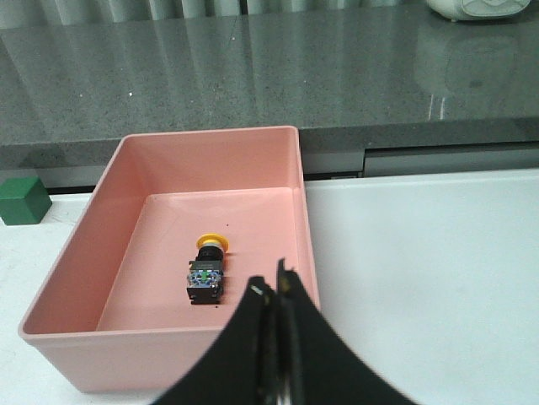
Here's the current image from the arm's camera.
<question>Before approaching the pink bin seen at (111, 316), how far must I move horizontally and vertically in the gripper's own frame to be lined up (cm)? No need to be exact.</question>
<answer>17 centimeters to the left, 21 centimeters down</answer>
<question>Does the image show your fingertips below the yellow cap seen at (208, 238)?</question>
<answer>yes</answer>
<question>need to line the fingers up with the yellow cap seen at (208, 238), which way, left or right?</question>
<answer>left</answer>
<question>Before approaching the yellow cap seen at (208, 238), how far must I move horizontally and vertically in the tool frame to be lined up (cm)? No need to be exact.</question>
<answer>7 centimeters to the left, 15 centimeters down</answer>
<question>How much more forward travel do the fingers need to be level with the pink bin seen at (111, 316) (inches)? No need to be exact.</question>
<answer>11 inches</answer>
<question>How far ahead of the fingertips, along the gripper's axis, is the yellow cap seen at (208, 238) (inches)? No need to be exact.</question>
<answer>13 inches</answer>
